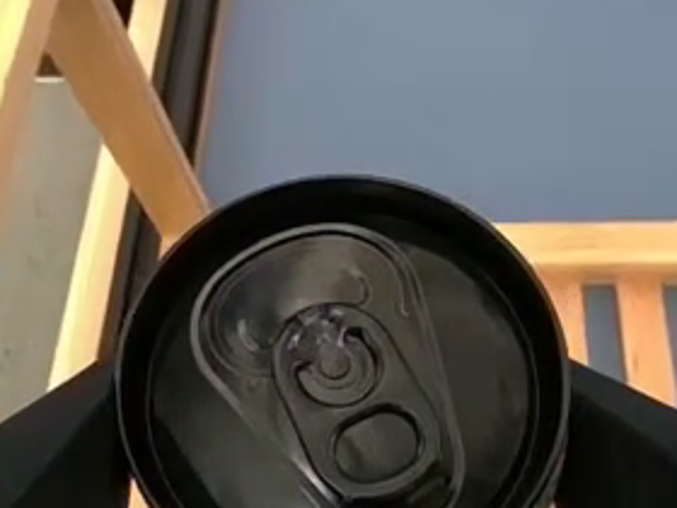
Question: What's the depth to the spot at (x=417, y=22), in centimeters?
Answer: 36.7cm.

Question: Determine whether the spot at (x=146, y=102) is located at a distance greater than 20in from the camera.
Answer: No.

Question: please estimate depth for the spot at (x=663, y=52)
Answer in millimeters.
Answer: 344mm.

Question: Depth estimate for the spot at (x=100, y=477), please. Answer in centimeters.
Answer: 8.3cm.

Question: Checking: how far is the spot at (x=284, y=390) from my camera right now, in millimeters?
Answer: 94mm.

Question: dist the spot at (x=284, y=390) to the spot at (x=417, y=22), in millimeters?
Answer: 303mm.

